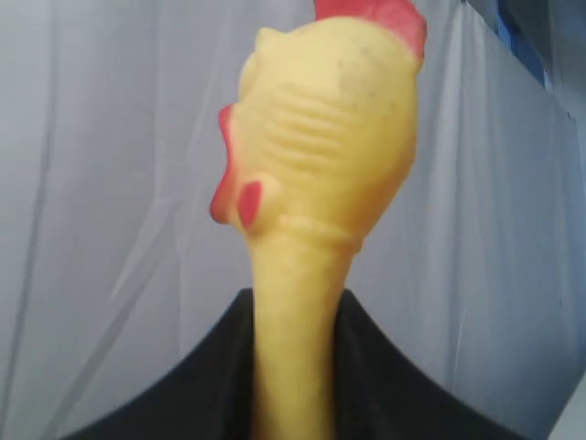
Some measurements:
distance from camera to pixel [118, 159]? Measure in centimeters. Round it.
36

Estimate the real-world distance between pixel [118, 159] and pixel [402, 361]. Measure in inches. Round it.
13

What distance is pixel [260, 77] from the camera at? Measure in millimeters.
102

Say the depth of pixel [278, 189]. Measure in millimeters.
95

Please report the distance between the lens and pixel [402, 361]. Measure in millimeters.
79

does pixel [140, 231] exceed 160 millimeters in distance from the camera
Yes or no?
yes

